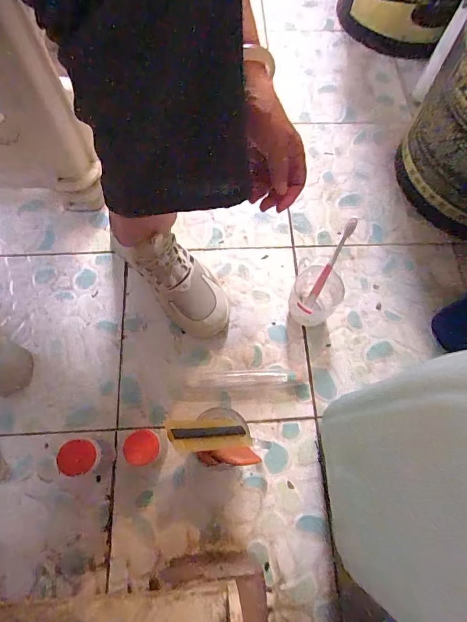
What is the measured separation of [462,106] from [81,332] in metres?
0.661

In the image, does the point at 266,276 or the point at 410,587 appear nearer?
the point at 410,587

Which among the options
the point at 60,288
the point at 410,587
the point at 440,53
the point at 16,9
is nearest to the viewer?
the point at 410,587

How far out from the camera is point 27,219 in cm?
63.8

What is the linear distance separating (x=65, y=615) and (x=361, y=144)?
0.838 m

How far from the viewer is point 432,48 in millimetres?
715

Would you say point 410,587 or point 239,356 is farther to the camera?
point 239,356

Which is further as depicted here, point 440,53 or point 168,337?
point 440,53

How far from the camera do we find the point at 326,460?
506 mm

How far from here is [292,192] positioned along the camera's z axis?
0.428 metres

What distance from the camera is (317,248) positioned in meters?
0.642

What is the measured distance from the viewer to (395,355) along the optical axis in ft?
1.895

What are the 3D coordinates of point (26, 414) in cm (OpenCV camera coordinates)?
(-31.1, 15.6, 53.4)

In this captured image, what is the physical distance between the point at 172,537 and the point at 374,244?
0.572 meters

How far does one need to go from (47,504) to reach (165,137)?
502 mm

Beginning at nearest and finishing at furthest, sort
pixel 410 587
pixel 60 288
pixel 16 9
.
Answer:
pixel 410 587, pixel 16 9, pixel 60 288

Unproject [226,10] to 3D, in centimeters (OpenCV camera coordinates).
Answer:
(-0.5, -22.1, 26.0)

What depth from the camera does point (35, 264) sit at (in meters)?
0.617

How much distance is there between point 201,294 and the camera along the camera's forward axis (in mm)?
555

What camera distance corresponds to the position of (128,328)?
58.2 cm

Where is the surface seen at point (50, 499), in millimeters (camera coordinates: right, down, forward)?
(-256, 263, 495)

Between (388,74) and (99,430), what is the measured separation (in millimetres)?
898
